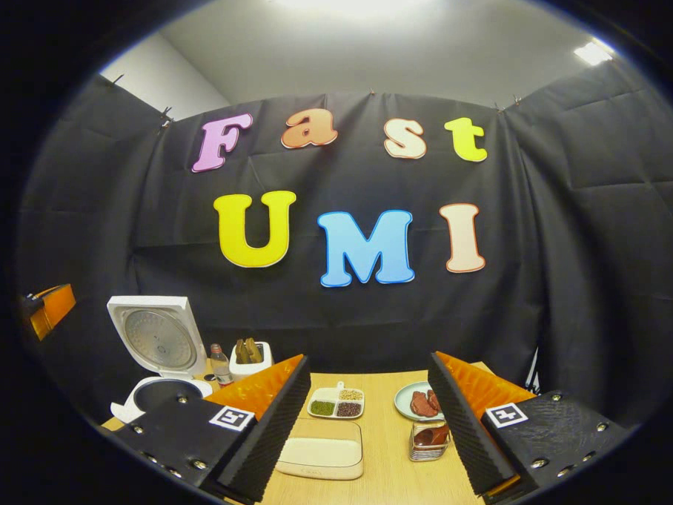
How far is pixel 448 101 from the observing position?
89.3 centimetres

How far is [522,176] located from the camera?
30.84 inches

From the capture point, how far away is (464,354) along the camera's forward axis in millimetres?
762

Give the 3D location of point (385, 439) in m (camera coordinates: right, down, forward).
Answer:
(0.091, 0.484, 0.377)

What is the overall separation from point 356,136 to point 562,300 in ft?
3.56

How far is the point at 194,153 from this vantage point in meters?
0.85

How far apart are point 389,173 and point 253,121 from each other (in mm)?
661

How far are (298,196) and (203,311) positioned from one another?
63.1 cm

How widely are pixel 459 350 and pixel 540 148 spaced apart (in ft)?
3.47

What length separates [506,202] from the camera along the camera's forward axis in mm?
805

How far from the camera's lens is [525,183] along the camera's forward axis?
77.6 cm

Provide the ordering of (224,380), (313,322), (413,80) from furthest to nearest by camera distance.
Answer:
(413,80) → (313,322) → (224,380)

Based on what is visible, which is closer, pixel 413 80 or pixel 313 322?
pixel 313 322

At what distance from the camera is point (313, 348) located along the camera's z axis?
82.2cm

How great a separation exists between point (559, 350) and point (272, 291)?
3.618ft

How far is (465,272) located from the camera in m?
0.80

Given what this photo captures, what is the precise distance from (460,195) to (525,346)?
0.76 m

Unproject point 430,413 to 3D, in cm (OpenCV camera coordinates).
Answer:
(21.9, 46.1, 43.6)

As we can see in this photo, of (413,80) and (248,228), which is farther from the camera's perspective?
(413,80)

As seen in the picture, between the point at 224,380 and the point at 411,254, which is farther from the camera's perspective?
the point at 411,254

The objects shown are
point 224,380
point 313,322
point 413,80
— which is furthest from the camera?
point 413,80

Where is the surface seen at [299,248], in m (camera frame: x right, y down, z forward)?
(-0.131, -0.018, 0.842)

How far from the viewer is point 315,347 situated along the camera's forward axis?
2.697 feet
